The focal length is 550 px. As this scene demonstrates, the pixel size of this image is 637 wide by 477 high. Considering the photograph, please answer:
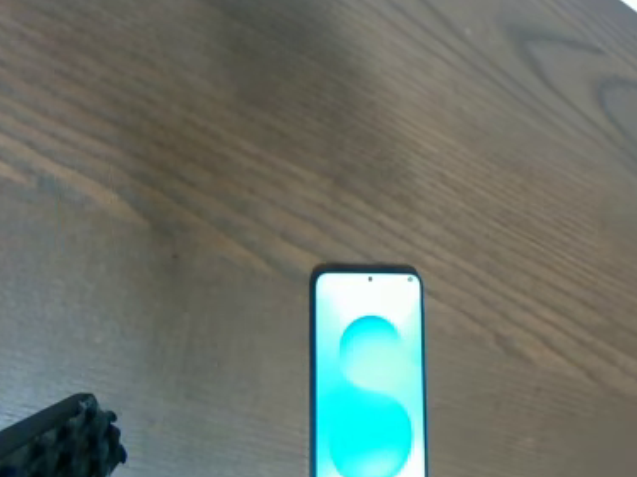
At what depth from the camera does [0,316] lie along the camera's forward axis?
286 mm

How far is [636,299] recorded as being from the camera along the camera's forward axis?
0.43m

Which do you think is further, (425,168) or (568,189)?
(568,189)

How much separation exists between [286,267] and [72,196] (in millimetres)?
120

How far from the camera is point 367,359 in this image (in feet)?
1.11

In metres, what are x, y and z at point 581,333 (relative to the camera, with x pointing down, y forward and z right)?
(0.074, 0.408, 0.205)

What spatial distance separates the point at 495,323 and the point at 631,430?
0.16 metres

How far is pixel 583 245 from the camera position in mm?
422

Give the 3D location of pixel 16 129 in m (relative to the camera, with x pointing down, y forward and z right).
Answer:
(-0.056, 0.300, -0.153)

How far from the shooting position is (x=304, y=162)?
35.1 centimetres

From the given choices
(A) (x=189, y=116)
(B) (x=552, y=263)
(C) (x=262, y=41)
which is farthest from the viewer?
(B) (x=552, y=263)

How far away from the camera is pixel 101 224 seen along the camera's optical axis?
0.31 metres

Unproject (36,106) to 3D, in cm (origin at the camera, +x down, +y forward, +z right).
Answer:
(-6.9, 30.5, -14.5)

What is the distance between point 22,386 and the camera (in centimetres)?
28.5

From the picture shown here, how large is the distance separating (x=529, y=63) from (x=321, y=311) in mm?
267

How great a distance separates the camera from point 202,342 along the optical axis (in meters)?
0.32

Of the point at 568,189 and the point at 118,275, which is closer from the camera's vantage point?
the point at 118,275

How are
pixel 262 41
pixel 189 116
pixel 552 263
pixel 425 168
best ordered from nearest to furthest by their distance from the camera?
pixel 189 116 < pixel 262 41 < pixel 425 168 < pixel 552 263

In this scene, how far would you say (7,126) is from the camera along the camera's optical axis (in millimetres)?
300

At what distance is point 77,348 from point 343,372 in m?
0.14

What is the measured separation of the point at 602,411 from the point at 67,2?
1.483ft

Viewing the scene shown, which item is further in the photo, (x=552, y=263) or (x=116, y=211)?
(x=552, y=263)

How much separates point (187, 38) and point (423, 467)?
300 mm
